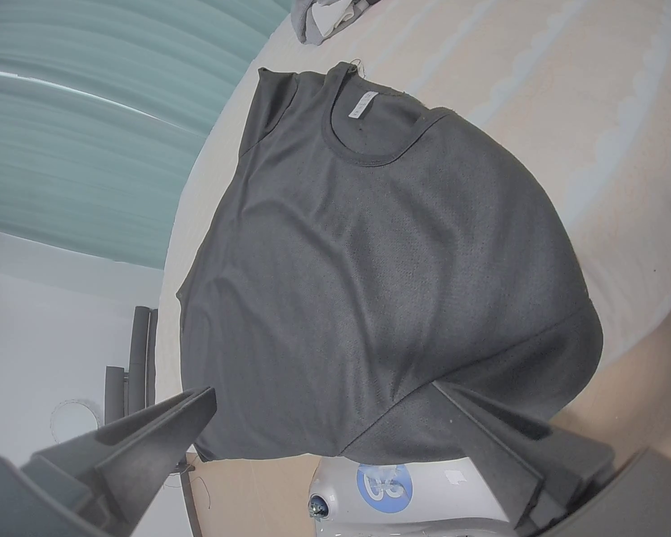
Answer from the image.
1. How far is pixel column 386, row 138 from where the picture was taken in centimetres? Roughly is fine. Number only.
17
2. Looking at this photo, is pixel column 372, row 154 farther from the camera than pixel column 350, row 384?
Yes.
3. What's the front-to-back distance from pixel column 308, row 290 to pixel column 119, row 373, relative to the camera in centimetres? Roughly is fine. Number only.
124
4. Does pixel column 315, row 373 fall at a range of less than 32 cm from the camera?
Yes.
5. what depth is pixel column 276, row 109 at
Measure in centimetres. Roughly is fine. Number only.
32
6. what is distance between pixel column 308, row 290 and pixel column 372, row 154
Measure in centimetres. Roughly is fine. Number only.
12
